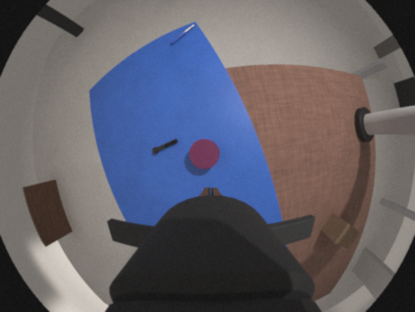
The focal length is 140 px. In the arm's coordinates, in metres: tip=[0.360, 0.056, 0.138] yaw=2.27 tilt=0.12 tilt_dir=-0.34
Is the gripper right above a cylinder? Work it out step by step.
Cylinder: at (204, 153)
Going straight down, the gripper lands at: (215, 177)
Gap right in the picture ≈ -0.014 m
Gap up in the picture ≈ 0.043 m
Picture right, in the arm's axes = (cos(yaw), sin(yaw)) = (cos(2.27), sin(2.27)) = (-0.644, 0.765)
Picture up, in the arm's axes = (-sin(yaw), cos(yaw)) = (-0.765, -0.644)
Move = gap right × picture right + gap up × picture up = -0.014 × (-0.644, 0.765) + 0.043 × (-0.765, -0.644) = (-0.024, -0.038) m
Goal = tip + move = (0.360, 0.056) + (-0.024, -0.038) = (0.336, 0.018) m
Length of the move = √((-0.024)² + (-0.038)²) = 0.045 m
Lined up (within 0.02 m)? 0.045 ≥ 0.02, so no
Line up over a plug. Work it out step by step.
Plug: at (181, 34)
Going straight down, the gripper lands at: (215, 177)
Gap right in the picture ≈ -0.066 m
Gap up in the picture ≈ 0.307 m
Picture right, in the arm's axes = (cos(yaw), sin(yaw)) = (cos(2.27), sin(2.27)) = (-0.644, 0.765)
Picture up, in the arm's axes = (-sin(yaw), cos(yaw)) = (-0.765, -0.644)
Move = gap right × picture right + gap up × picture up = -0.066 × (-0.644, 0.765) + 0.307 × (-0.765, -0.644) = (-0.192, -0.248) m
Goal = tip + move = (0.360, 0.056) + (-0.192, -0.248) = (0.168, -0.192) m
Length of the move = √((-0.192)² + (-0.248)²) = 0.314 m
Already lined up (within 0.02 m)? 0.314 ≥ 0.02, so no
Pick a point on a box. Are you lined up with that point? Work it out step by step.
Box: at (338, 231)
Going straight down, the gripper lands at: (215, 177)
Gap right in the picture ≈ 0.278 m
Gap up in the picture ≈ -0.125 m
Picture right, in the arm's axes = (cos(yaw), sin(yaw)) = (cos(2.27), sin(2.27)) = (-0.644, 0.765)
Picture up, in the arm's axes = (-sin(yaw), cos(yaw)) = (-0.765, -0.644)
Move = gap right × picture right + gap up × picture up = 0.278 × (-0.644, 0.765) + (-0.125) × (-0.765, -0.644) = (-0.083, 0.293) m
Goal = tip + move = (0.360, 0.056) + (-0.083, 0.293) = (0.277, 0.349) m
Length of the move = √((-0.083)² + 0.293²) = 0.305 m
Lined up (within 0.02 m)? 0.305 ≥ 0.02, so no
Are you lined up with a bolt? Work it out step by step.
Bolt: at (164, 146)
Going straight down, the gripper lands at: (215, 177)
Gap right in the picture ≈ -0.091 m
Gap up in the picture ≈ 0.057 m
Picture right, in the arm's axes = (cos(yaw), sin(yaw)) = (cos(2.27), sin(2.27)) = (-0.644, 0.765)
Picture up, in the arm's axes = (-sin(yaw), cos(yaw)) = (-0.765, -0.644)
Move = gap right × picture right + gap up × picture up = -0.091 × (-0.644, 0.765) + 0.057 × (-0.765, -0.644) = (0.015, -0.106) m
Goal = tip + move = (0.360, 0.056) + (0.015, -0.106) = (0.375, -0.050) m
Length of the move = √(0.015² + (-0.106)²) = 0.107 m
Lined up (within 0.02 m)? 0.107 ≥ 0.02, so no
